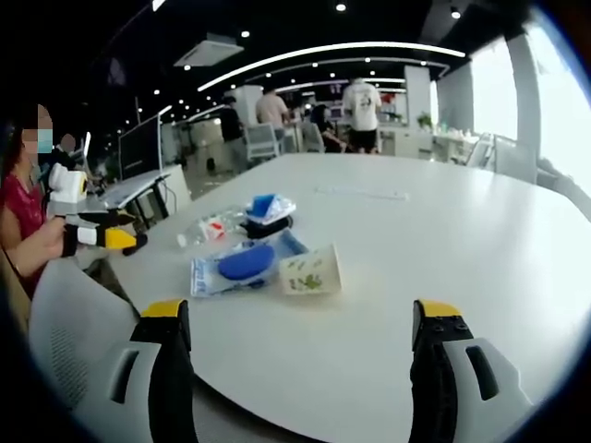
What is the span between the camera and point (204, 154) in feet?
15.085

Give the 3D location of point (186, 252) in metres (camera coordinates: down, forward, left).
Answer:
(0.081, 0.398, 0.264)

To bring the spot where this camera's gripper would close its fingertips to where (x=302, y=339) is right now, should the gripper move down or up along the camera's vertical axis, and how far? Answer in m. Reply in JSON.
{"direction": "down", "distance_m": 0.095}

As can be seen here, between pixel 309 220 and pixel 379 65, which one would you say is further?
pixel 379 65

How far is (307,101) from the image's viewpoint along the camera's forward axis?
10.800ft

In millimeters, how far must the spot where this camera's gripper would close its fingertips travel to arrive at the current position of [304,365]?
123

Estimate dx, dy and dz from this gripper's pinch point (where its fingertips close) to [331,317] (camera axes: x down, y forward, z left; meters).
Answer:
(0.076, 0.107, -0.031)

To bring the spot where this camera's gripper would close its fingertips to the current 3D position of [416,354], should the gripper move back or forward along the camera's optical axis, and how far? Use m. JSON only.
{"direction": "back", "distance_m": 0.066}

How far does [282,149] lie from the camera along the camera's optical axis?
9.976 ft

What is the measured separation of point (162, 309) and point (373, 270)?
0.976 ft

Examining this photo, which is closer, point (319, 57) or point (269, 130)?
point (269, 130)

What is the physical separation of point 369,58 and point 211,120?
450.6cm

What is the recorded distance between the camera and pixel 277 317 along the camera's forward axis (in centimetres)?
24.3

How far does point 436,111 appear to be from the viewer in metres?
3.851

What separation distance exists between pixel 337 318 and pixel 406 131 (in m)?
3.113

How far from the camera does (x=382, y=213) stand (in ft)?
1.498

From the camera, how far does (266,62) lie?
347.0 centimetres

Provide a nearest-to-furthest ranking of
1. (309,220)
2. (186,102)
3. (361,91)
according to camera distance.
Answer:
(309,220)
(361,91)
(186,102)

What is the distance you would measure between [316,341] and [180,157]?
18.319 ft

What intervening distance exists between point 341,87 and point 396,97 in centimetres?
298.7

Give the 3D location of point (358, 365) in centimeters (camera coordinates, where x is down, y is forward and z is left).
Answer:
(16.7, 16.6, -6.7)

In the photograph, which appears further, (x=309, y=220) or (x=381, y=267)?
(x=309, y=220)

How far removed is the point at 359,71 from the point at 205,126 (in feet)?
15.615

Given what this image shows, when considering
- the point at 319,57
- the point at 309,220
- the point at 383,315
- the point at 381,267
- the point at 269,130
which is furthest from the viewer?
the point at 319,57

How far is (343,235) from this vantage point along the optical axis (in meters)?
0.395

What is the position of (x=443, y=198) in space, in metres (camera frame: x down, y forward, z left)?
(-0.059, 0.489, -0.450)

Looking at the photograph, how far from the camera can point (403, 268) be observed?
0.291 metres
